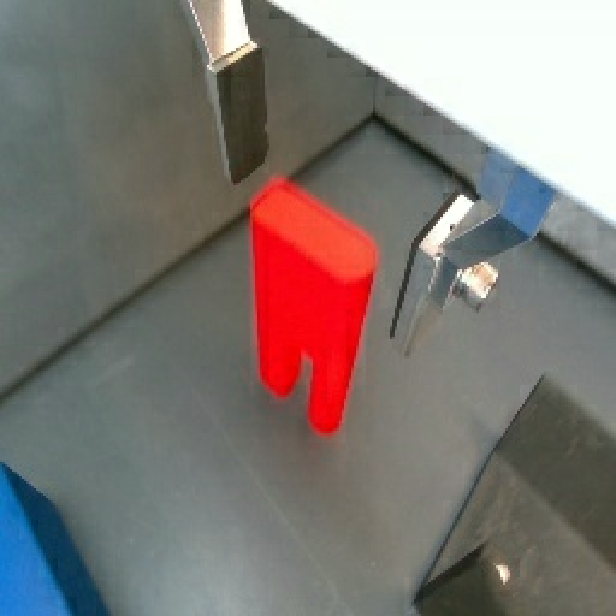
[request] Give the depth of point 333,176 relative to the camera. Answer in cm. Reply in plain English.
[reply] The distance from the camera to point 333,176 is 32.2 centimetres.
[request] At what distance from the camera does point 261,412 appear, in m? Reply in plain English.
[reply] Looking through the camera, point 261,412 is about 0.219 metres away.
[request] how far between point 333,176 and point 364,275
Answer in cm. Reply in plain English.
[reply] The straight-line distance between point 333,176 and point 364,275 is 20.1 centimetres.
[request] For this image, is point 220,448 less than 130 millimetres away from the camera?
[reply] no
